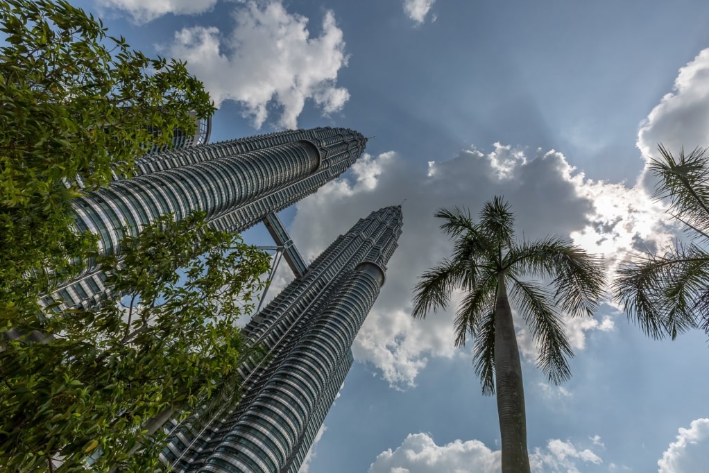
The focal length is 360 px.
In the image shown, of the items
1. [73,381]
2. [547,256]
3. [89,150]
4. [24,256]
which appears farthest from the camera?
[547,256]

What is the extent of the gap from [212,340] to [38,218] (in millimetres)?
5064

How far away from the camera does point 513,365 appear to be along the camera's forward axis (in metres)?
11.7

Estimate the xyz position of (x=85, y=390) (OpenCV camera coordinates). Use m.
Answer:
(-4.04, 2.31, 5.43)

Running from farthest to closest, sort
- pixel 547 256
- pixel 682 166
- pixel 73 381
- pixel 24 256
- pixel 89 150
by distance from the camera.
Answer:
1. pixel 547 256
2. pixel 682 166
3. pixel 24 256
4. pixel 89 150
5. pixel 73 381

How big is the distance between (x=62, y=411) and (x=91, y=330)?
263cm

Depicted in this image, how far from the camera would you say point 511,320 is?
13350 mm

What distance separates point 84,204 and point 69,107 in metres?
89.6

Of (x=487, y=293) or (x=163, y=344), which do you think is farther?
(x=487, y=293)

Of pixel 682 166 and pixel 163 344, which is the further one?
pixel 682 166

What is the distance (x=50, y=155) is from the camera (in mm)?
6776

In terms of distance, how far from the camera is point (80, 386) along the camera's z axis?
655 cm

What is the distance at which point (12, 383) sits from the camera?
5.88 meters

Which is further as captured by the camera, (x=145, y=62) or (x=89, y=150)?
(x=145, y=62)

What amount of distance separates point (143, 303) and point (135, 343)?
1032mm

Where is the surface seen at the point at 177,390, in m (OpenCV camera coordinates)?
(-3.64, 3.17, 7.41)

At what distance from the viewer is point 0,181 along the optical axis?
573 centimetres

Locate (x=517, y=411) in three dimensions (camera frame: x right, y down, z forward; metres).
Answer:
(4.78, 5.14, 10.59)

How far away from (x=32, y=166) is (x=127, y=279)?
3051mm

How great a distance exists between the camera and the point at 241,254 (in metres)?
10.6

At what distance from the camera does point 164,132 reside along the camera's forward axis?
29.8ft

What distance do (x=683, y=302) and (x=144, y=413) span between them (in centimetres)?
1602

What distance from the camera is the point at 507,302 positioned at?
46.1 ft
